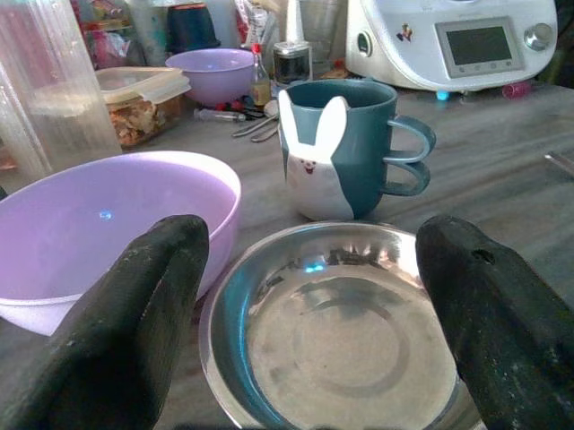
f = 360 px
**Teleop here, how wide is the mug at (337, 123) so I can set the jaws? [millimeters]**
99 millimeters

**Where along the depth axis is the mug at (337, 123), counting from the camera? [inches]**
8.6 inches

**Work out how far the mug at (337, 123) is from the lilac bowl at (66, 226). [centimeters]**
18.0 centimeters

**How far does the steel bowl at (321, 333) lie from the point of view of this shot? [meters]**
0.190 meters

